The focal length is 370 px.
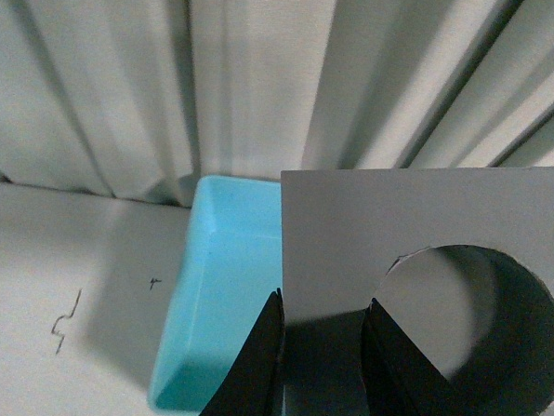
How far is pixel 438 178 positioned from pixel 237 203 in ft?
1.120

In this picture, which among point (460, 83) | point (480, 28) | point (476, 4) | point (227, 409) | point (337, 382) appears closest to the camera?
point (227, 409)

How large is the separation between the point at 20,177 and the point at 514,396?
56.3cm

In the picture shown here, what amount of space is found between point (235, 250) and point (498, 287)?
0.384 metres

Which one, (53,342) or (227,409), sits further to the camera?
(53,342)

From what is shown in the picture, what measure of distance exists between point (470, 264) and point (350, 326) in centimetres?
4.5

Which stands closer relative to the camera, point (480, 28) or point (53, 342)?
point (480, 28)

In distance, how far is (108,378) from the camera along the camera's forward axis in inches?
14.59

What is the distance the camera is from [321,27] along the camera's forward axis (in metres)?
0.273

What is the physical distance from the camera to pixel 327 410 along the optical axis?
0.288ft

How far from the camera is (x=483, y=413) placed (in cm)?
10.3

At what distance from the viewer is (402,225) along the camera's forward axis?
0.321 feet

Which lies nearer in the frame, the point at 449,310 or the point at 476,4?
the point at 449,310

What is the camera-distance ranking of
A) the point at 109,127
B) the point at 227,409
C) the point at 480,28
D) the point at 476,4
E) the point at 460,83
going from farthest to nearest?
the point at 109,127 > the point at 460,83 > the point at 480,28 > the point at 476,4 > the point at 227,409

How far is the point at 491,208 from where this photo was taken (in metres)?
0.100

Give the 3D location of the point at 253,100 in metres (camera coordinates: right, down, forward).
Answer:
(-0.021, -0.093, 0.326)

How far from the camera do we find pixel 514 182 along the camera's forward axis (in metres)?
0.102

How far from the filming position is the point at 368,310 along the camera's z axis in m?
0.091

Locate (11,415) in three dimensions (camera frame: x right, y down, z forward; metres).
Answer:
(-0.249, 0.195, 0.342)

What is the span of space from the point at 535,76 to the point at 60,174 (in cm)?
51.5

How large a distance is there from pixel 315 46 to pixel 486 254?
0.228m

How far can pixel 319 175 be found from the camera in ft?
0.347

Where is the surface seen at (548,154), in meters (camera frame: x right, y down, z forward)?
(0.263, -0.052, 0.355)
